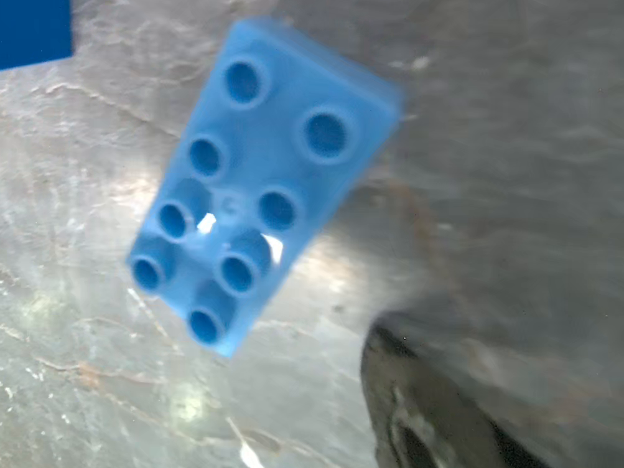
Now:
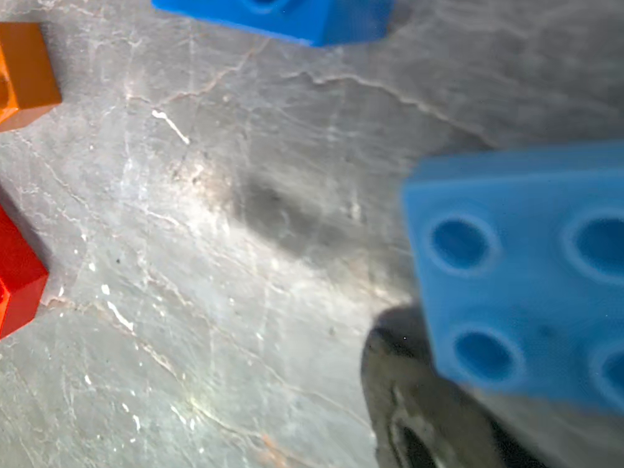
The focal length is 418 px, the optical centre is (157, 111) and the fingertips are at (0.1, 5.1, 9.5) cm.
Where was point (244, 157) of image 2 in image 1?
[24, 154]
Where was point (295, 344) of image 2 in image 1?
[81, 286]
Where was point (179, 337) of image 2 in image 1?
[18, 309]
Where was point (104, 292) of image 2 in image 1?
out of view
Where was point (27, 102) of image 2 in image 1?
out of view
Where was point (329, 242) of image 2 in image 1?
[80, 204]
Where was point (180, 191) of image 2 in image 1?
out of view
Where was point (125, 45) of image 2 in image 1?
out of view
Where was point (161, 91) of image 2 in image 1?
out of view
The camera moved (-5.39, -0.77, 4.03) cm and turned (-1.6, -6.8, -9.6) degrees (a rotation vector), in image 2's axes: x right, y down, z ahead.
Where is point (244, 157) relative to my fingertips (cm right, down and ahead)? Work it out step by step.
Same point in image 1: (24, 154)
Lens distortion: small
With the camera's turn undone = (24, 154) rotated by (1.6, 6.8, 9.6) degrees = (73, 123)
Shift in x = 73 - 244 = -171 px
Pixels from centre = 73 - 157 = -84 px
Depth = (focal length * move right - pixels from centre * move ahead) / shift = (418 * (-5.39) - (-84) * 4.03) / (-171) = (-2253.02 - (-338.52)) / (-171) = -1914.5 / (-171) = 11.2 cm
Right of the camera = (x - centre x) * depth / focal length = (244 - 157) * 11.2 / 418 = 2.3 cm
Down from the camera = (y - centre y) * depth / focal length = (157 - 111) * 11.2 / 418 = 1.2 cm
Offset = (right, down, depth) - fingertips = (2.3, 1.2, 11.2) - (0.1, 5.1, 9.5) = (2.2, -3.9, 1.7) cm
Would the fingertips close on that exact spot? no
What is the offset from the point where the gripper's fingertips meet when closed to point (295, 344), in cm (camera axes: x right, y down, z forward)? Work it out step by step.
Same point in image 1: (81, 286)
Lens distortion: small
With the camera's turn undone = (81, 286) rotated by (1.6, 6.8, 9.6) degrees = (106, 259)
Shift in x = 106 - 295 = -189 px
Pixels from centre = 106 - 157 = -51 px
Depth = (focal length * move right - pixels from centre * move ahead) / shift = (418 * (-5.39) - (-51) * 4.03) / (-189) = (-2253.02 - (-205.53)) / (-189) = -2047.49 / (-189) = 10.8 cm
Right of the camera: about 3.6 cm
Down from the camera: about 5.6 cm
Offset = (right, down, depth) - fingertips = (3.6, 5.6, 10.8) - (0.1, 5.1, 9.5) = (3.5, 0.5, 1.3) cm
Would the fingertips close on that exact spot? maybe
